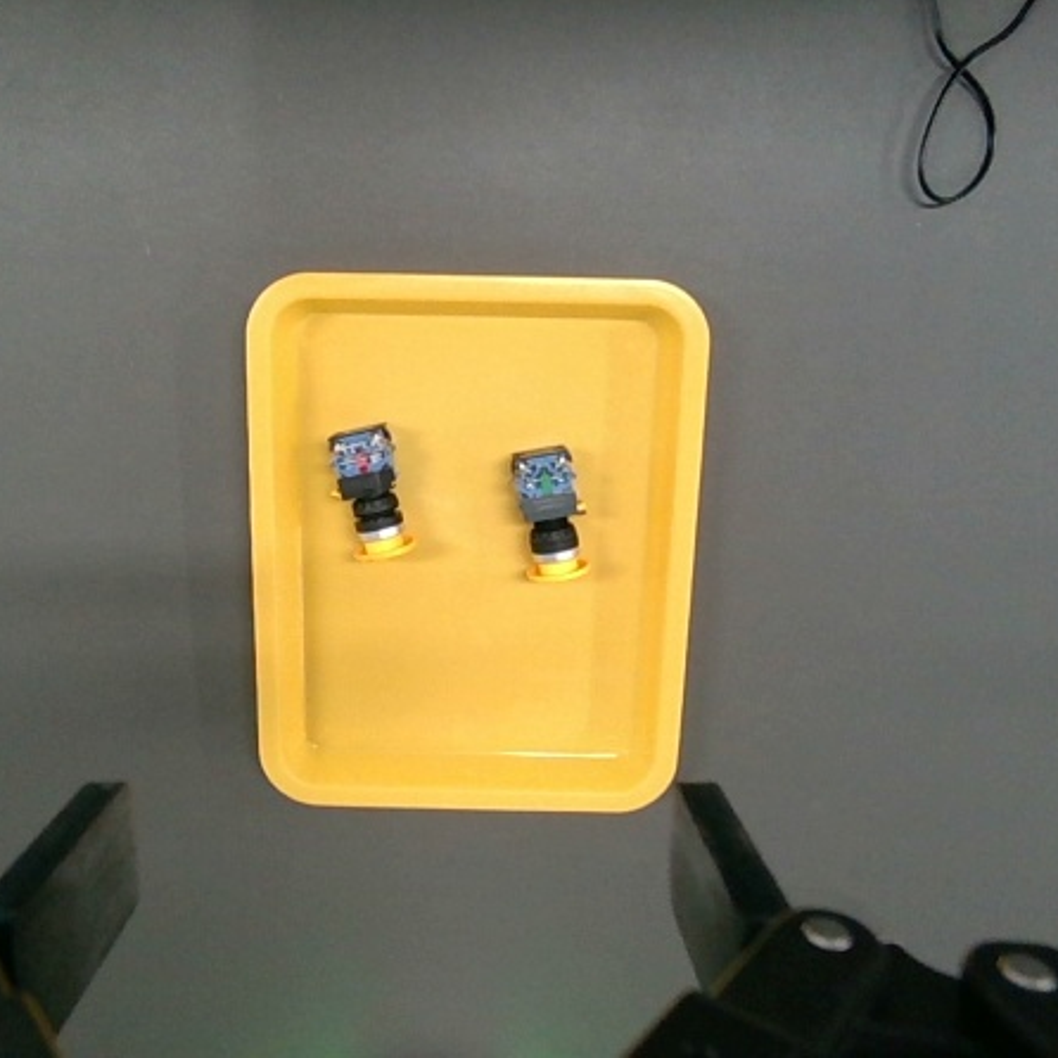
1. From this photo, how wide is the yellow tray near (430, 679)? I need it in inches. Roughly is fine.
10 inches
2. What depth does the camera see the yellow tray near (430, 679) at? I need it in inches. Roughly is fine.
24 inches
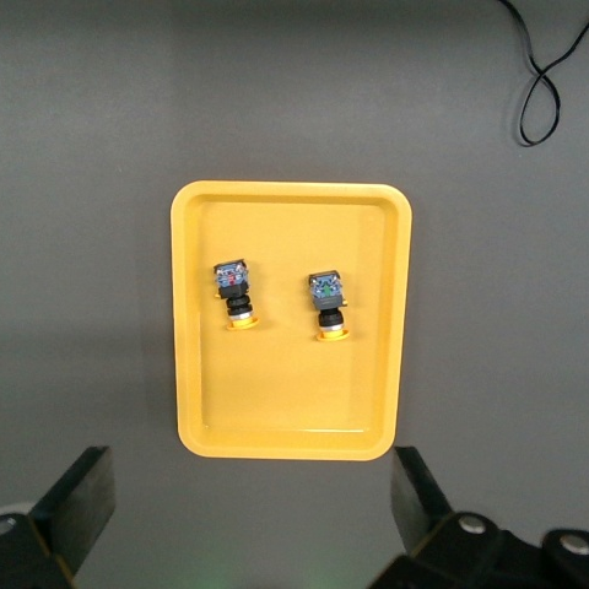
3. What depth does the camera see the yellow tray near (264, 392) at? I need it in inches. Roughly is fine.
24 inches
